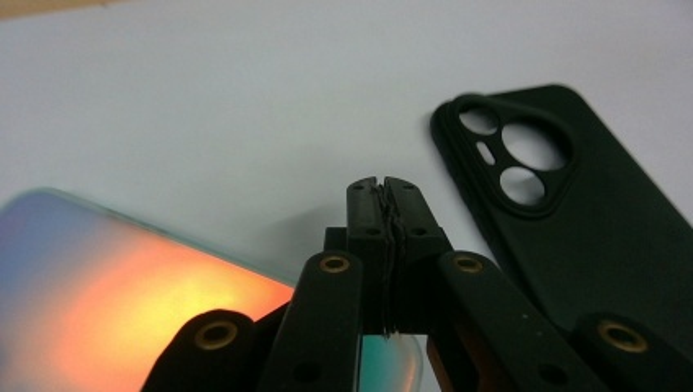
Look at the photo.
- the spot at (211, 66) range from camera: 6.8 inches
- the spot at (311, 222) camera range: 5.2 inches
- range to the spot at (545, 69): 7.5 inches
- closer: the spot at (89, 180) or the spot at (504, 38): the spot at (89, 180)
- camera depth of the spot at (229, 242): 5.0 inches
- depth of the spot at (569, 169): 5.6 inches
